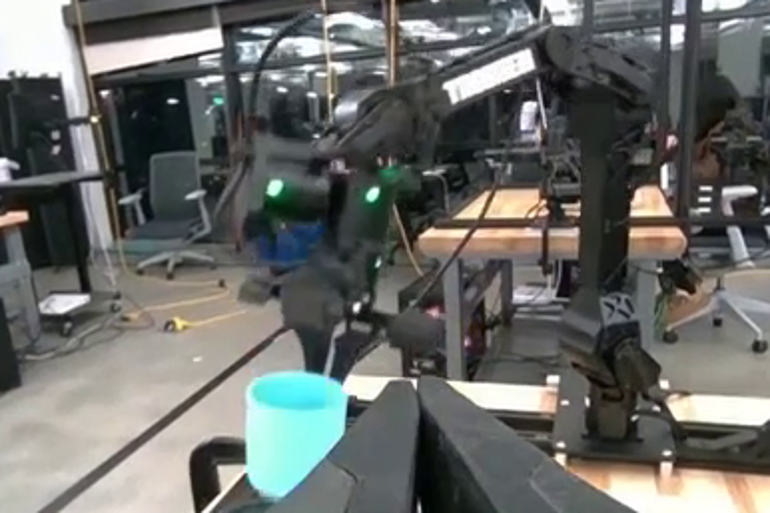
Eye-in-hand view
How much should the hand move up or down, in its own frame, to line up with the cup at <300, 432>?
down: 226 mm
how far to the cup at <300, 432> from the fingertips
approximately 426 mm
